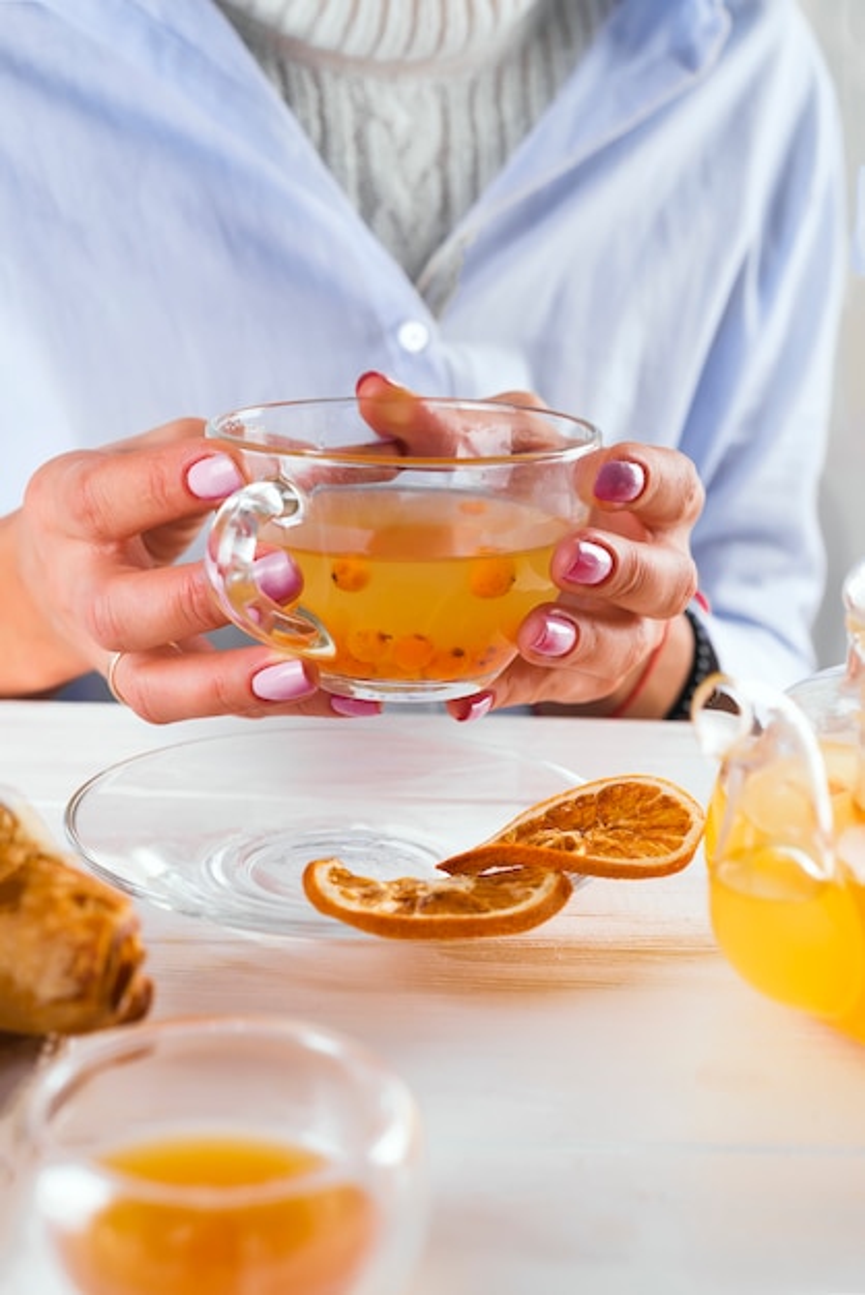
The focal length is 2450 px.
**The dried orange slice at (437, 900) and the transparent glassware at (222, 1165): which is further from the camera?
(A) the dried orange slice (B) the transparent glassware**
A

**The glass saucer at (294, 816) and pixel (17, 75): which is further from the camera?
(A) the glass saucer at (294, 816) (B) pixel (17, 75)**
B

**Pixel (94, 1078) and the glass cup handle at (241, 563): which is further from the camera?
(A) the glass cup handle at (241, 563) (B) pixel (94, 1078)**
A

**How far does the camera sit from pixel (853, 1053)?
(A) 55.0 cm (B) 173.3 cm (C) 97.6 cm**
A

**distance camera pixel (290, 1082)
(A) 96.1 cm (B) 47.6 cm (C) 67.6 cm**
B

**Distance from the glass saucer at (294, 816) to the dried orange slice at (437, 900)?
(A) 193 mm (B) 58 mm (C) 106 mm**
C

